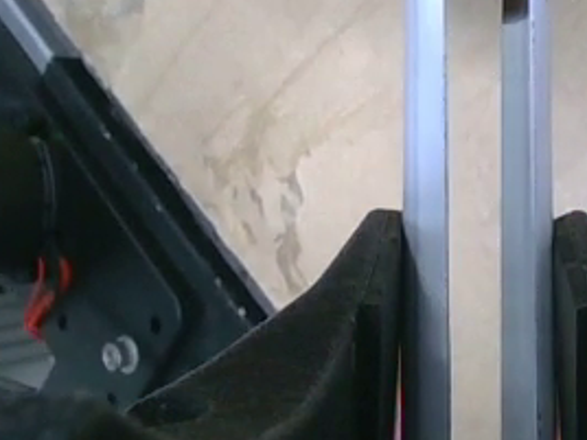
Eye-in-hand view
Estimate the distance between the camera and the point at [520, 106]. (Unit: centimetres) 13.1
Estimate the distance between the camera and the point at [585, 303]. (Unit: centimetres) 10.0
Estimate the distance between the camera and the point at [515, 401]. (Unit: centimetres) 12.3
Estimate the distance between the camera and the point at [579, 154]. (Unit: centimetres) 23.6
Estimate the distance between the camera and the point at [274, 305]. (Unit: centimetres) 32.3
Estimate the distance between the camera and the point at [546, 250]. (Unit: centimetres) 12.7
